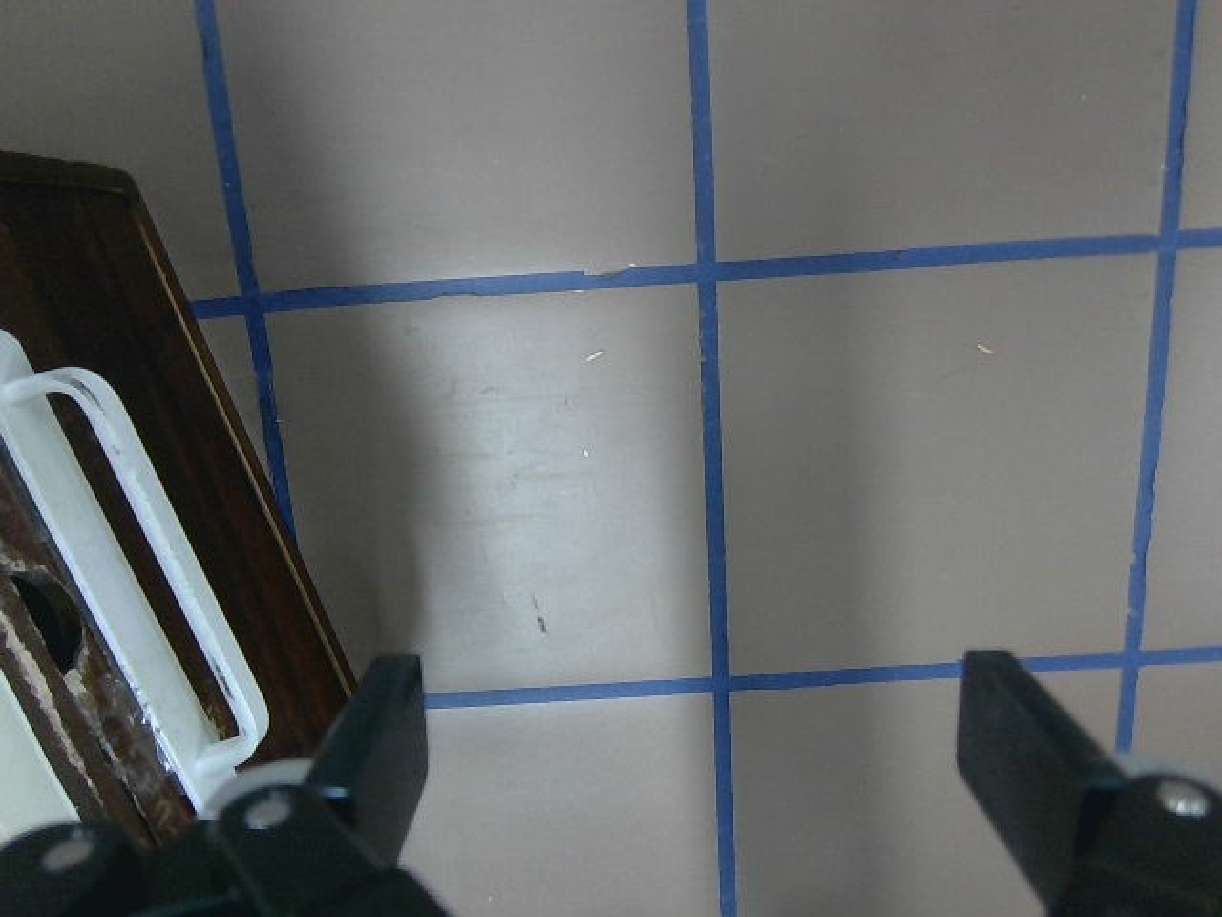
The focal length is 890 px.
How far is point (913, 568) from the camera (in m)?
0.501
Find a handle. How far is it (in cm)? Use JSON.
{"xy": [41, 449], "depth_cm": 31.7}
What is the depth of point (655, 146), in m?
0.447
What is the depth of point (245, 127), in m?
0.444
